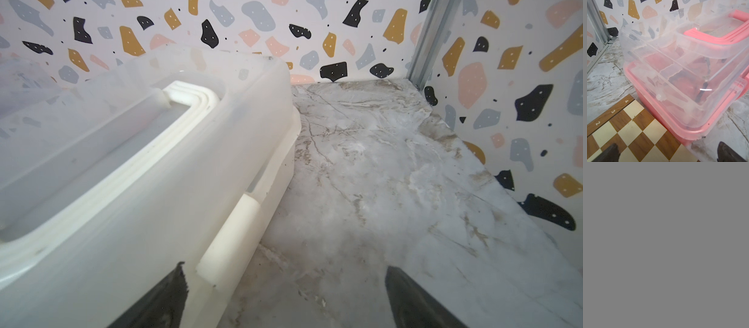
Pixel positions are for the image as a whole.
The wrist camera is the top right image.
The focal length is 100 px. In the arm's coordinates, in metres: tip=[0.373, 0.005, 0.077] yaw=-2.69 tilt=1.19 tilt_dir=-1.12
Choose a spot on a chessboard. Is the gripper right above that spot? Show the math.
Chessboard: at (628, 137)
Where the gripper would land: (668, 155)
Offset right in the image: about -0.056 m
Offset up in the image: about 0.022 m
Image right, in the arm's axes = (cos(yaw), sin(yaw)) = (cos(-2.69), sin(-2.69)) = (-0.900, -0.436)
Image up, in the arm's axes = (-sin(yaw), cos(yaw)) = (0.436, -0.900)
Move = offset right * image right + offset up * image up = -0.056 * (-0.900, -0.436) + 0.022 * (0.436, -0.900) = (0.060, 0.005) m
Target = tip + move = (0.373, 0.005) + (0.060, 0.005) = (0.433, 0.010) m
Distance to move = sqrt(0.060^2 + 0.005^2) = 0.060 m
Lined up (within 0.02 m)? 0.060 >= 0.02, so no
